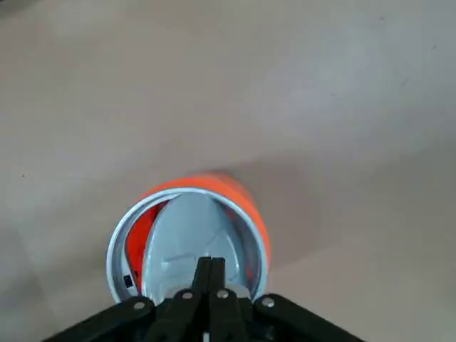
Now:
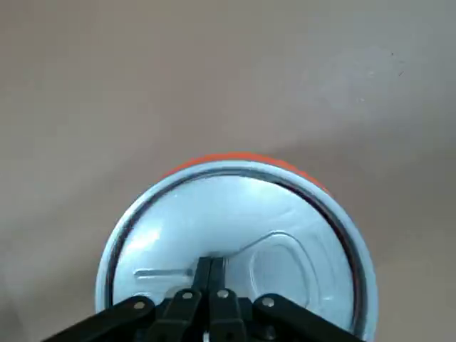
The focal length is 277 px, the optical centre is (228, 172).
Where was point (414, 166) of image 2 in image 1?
[341, 180]
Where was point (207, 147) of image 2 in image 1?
[187, 158]
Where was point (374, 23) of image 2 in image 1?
[319, 70]
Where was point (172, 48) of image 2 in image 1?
[162, 79]
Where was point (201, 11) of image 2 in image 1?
[186, 51]
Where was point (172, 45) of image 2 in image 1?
[162, 78]
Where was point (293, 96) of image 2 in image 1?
[254, 123]
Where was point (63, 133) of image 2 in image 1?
[75, 142]
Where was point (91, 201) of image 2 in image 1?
[96, 195]
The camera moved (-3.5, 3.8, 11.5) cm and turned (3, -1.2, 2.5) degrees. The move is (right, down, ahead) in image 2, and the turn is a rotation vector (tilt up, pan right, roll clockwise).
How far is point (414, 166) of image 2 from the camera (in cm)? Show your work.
Match in image 1: (341, 180)
Lens distortion: small
Corrected for the turn = (341, 180) rotated by (-3, 1.2, -2.5) degrees = (349, 190)
Parallax in x = 349 - 414 = -65 px
Pixels from centre = 349 - 228 = 121 px
Depth = (focal length · move right - pixels from centre · move ahead) / parallax = (277 · (-3.5) - 121 · 11.5) / (-65) = (-969.5 - 1391.5) / (-65) = -2361 / (-65) = 36.3 cm
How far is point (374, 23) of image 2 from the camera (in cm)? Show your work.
Match in image 1: (319, 70)
Lens distortion: small
Corrected for the turn = (319, 70) rotated by (-3, 1.2, -2.5) degrees = (320, 82)
Parallax in y = 82 - 23 = 59 px
Pixels from centre = 82 - 172 = -90 px
Depth = (focal length · move down - pixels from centre · move ahead) / parallax = (277 · 3.8 - (-90) · 11.5) / 59 = (1052.6 - (-1035)) / 59 = 2087.6 / 59 = 35.4 cm
